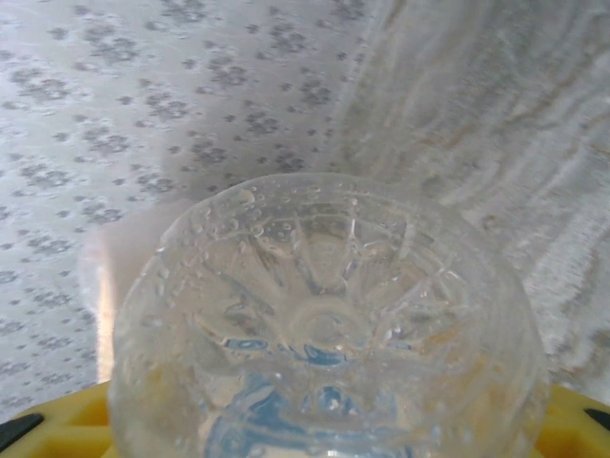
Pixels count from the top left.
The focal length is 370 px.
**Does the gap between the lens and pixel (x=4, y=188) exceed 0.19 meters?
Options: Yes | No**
Yes

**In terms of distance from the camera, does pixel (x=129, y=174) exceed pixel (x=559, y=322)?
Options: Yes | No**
Yes

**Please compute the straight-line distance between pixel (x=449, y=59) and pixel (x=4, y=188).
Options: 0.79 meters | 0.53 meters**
0.53 meters

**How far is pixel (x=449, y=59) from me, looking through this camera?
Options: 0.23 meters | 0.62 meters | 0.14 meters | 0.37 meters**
0.37 meters

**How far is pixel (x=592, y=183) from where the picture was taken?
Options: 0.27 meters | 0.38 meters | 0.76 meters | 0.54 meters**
0.27 meters

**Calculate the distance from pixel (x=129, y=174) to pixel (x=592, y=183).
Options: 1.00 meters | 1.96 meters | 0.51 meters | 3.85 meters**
0.51 meters

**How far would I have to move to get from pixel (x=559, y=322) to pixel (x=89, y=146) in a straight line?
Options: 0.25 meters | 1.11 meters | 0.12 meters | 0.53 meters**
0.53 meters

